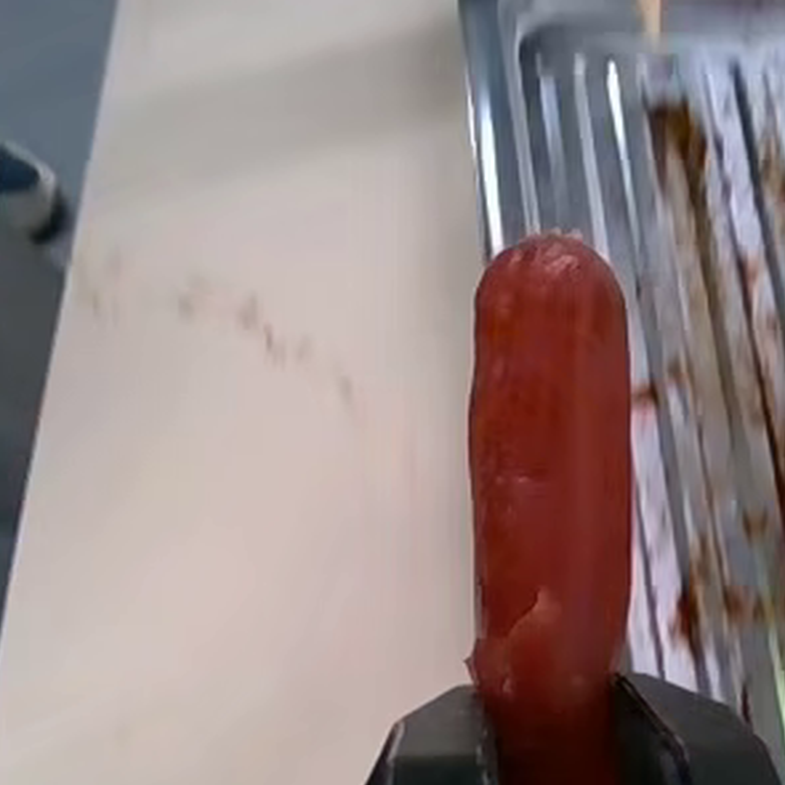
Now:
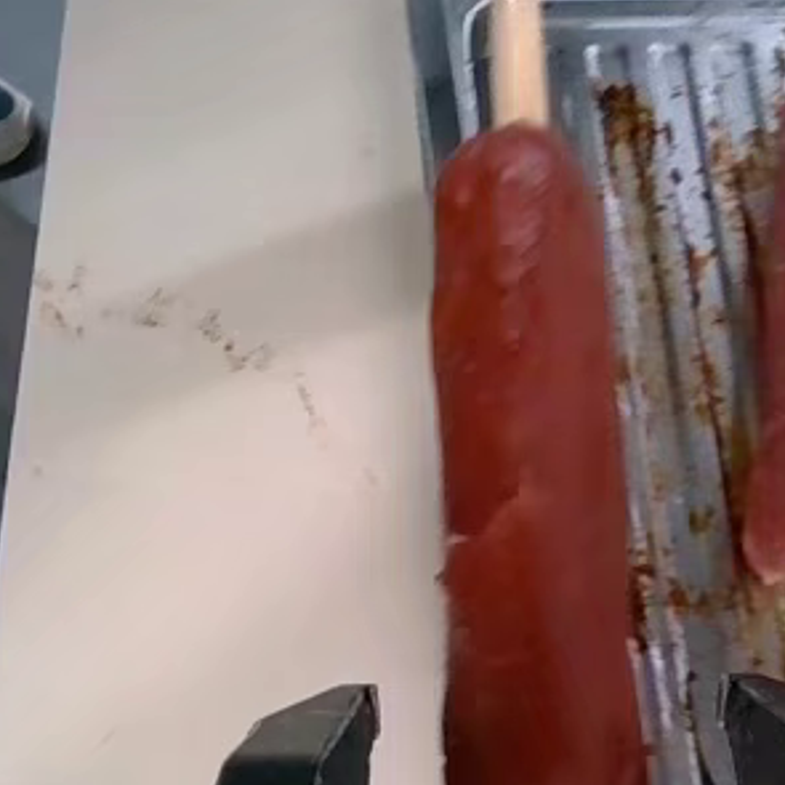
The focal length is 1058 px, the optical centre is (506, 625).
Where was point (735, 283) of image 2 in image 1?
out of view
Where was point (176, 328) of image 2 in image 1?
[214, 315]
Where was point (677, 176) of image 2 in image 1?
[728, 189]
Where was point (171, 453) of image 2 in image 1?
[207, 442]
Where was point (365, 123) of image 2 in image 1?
[414, 128]
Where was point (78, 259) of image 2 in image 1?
[118, 248]
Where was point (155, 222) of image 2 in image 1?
[198, 215]
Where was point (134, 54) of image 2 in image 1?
[183, 56]
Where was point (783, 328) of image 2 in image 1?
out of view
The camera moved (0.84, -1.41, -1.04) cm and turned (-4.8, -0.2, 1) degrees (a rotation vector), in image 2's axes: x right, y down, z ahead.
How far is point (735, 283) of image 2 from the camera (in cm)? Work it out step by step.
In image 1: out of view, so can't triangulate
Estimated depth ≈ 19.9 cm
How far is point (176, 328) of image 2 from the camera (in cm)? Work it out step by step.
In image 1: (214, 315)
Lens distortion: small
Without the rotation = (214, 315) rotated by (4.8, 0.2, -1) degrees = (203, 222)
Parallax in y = 222 − 328 = -106 px
Pixels from centre = 222 − 625 = -403 px
Depth = (focal length × move down − pixels from centre × move ahead) ÷ parallax = (1058 × (-1.41) − (-403) × (-1.04)) ÷ (-106) = (-1491.78 − 419.12) ÷ (-106) = -1910.9 ÷ (-106) = 18.0 cm
